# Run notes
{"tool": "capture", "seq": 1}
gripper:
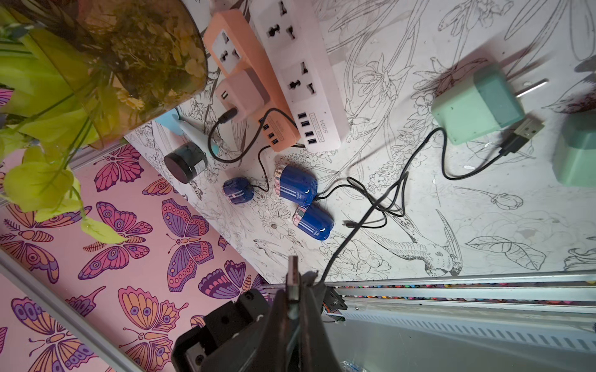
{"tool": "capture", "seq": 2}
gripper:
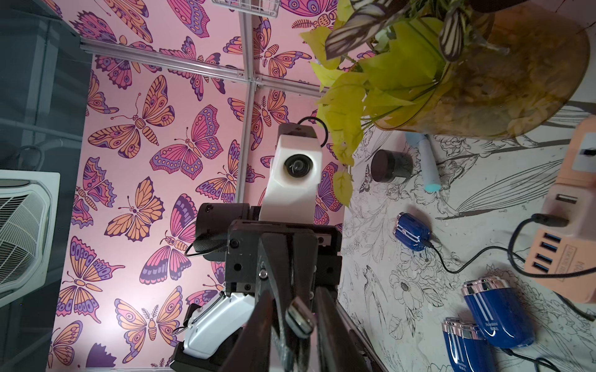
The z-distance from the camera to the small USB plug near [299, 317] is 10.1 centimeters.
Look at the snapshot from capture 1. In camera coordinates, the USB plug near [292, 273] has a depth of 10.9 centimeters.
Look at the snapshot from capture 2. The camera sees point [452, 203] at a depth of 35.3 centimeters.
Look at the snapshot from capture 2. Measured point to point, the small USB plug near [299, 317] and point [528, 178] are 33.4 centimeters apart.
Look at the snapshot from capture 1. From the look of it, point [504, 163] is 19.3 centimeters from the camera.
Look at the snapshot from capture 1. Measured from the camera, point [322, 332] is 7.1 centimeters away.
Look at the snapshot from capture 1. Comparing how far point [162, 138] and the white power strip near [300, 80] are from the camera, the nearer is the white power strip near [300, 80].
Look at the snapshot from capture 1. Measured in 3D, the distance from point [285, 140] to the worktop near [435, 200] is 19.4 centimeters.
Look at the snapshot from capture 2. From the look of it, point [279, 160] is 15.6 centimeters from the camera.
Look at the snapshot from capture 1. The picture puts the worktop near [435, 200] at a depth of 24.8 centimeters.
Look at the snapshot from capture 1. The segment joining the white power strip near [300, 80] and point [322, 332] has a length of 20.8 centimeters.
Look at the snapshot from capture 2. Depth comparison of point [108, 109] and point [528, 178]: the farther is point [108, 109].
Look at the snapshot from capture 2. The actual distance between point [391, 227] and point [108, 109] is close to 97.0 centimeters.
